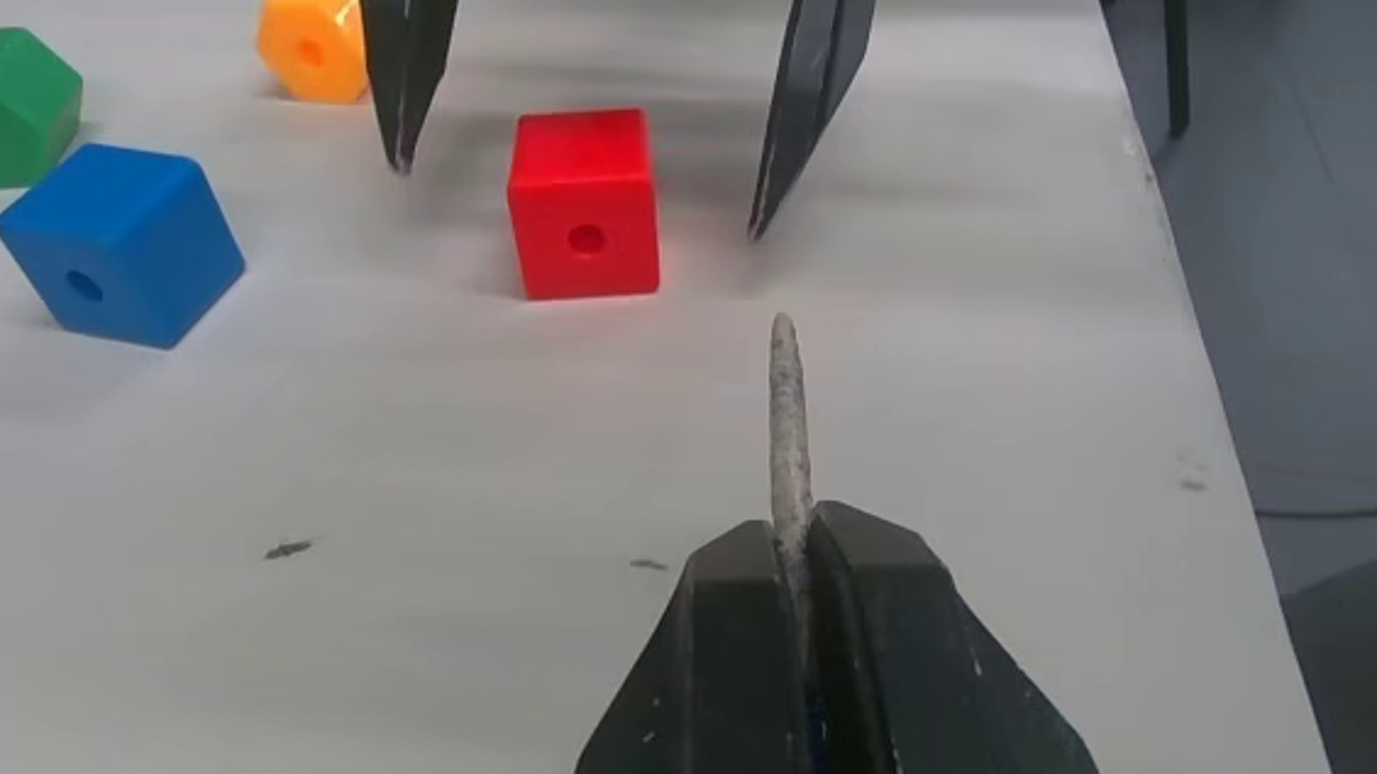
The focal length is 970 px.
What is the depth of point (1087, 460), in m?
0.17
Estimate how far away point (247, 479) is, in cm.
17.6
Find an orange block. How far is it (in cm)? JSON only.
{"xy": [316, 28], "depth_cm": 24.8}
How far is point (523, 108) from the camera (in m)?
0.26
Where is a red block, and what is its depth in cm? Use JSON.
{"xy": [584, 203], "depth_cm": 19.1}
